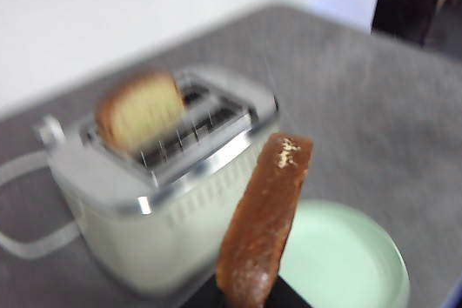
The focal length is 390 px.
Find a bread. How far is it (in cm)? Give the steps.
Pixel: (260, 232)
Endpoints: (217, 261), (277, 274)
Size in pixels = √((277 − 217)² + (274 − 261)²) = 61 px
True size ≈ 1.7 cm
Depth = focal length × true size / size in pixels = 390 × 1.7 / 61 = 10.9 cm
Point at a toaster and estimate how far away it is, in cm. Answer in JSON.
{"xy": [161, 206], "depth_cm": 36.4}
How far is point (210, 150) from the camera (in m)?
0.401
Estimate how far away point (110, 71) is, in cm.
84.2
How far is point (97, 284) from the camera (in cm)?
50.2
